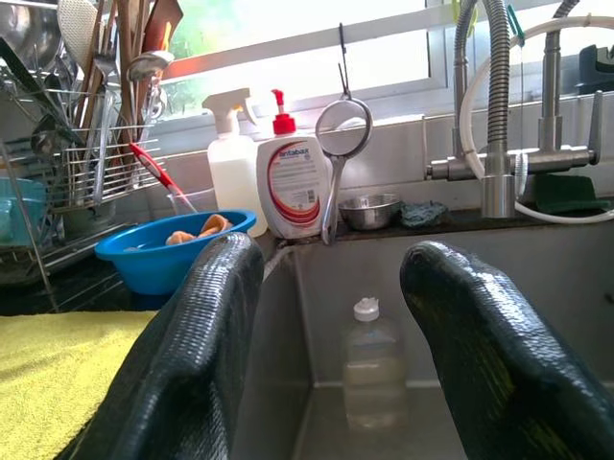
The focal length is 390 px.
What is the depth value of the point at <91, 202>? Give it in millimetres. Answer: 423 mm
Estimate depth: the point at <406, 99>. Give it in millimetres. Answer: 576 mm
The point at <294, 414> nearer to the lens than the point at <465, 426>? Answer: no
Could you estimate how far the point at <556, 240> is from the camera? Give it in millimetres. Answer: 443 mm
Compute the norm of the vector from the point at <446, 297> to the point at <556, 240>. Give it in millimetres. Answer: 444 mm
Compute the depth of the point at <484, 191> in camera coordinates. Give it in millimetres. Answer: 288 mm
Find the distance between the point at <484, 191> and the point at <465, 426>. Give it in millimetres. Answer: 245 mm
